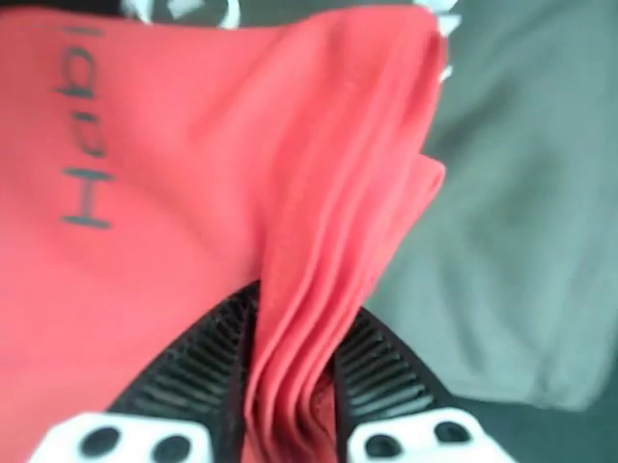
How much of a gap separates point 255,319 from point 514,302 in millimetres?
112

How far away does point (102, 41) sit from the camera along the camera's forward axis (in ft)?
0.44

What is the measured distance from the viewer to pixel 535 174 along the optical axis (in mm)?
163

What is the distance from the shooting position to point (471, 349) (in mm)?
171

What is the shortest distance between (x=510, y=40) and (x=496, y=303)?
9.7cm

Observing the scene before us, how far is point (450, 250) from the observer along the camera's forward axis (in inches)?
6.39

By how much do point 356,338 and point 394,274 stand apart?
61 millimetres

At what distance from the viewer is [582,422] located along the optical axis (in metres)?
0.18

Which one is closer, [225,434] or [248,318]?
[225,434]

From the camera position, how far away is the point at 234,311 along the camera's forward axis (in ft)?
0.37

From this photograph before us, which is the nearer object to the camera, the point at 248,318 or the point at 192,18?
the point at 248,318

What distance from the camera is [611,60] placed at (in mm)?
156

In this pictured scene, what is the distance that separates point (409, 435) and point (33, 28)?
0.506 feet

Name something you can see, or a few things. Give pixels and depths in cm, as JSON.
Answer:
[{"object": "grey shirt", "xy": [502, 193], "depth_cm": 16.5}]

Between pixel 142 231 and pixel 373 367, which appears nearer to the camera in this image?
pixel 373 367

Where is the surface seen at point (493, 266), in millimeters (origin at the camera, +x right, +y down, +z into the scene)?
(72, 16, 167)

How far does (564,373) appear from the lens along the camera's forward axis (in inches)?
7.08

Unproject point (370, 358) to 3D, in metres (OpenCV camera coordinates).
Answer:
(0.015, 0.030, 0.097)
